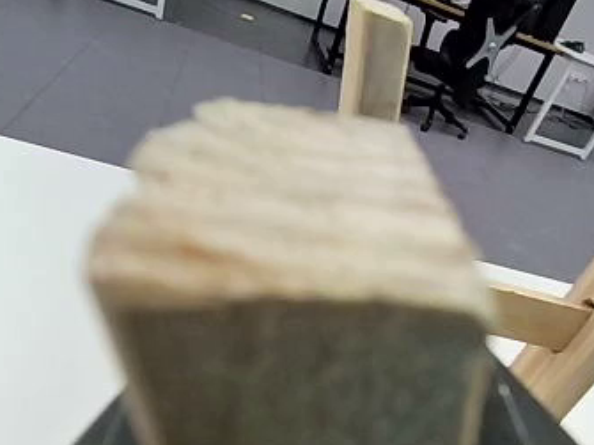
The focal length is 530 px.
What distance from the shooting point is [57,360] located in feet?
0.999

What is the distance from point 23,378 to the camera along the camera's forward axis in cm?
28.7

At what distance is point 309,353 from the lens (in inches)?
1.85

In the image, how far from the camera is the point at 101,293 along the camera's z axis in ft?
0.150

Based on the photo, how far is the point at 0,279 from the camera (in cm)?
34.5

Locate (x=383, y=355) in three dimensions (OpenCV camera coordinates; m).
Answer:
(0.008, 0.012, 0.047)

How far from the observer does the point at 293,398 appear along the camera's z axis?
0.049m

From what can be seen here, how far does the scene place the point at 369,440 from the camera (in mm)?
50

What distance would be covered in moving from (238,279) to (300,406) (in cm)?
1.4

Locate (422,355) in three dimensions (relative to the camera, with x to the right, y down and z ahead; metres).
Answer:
(0.011, 0.012, 0.047)

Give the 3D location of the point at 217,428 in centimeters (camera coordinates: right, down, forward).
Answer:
(-0.8, 2.0, 5.0)

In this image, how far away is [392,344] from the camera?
4.6 cm

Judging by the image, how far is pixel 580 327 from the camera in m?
0.199
